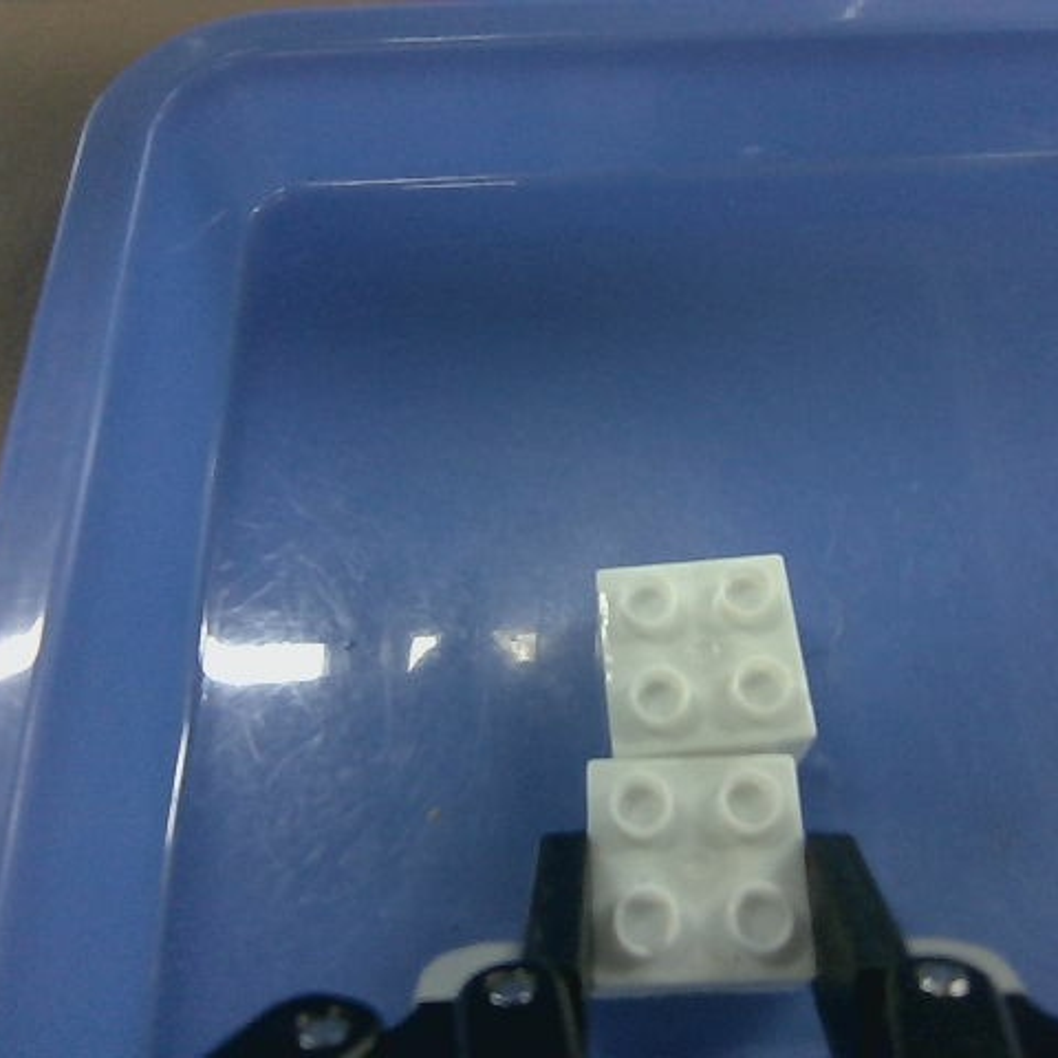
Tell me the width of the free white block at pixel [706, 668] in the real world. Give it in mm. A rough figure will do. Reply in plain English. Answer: To grasp the free white block at pixel [706, 668], the gripper must open about 32mm.
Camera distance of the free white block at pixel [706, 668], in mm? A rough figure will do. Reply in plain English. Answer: In this image, the depth of the free white block at pixel [706, 668] is roughly 161mm.
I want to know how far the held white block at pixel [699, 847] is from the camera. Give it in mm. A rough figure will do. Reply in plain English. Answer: The distance from the camera to the held white block at pixel [699, 847] comes out to 146mm.
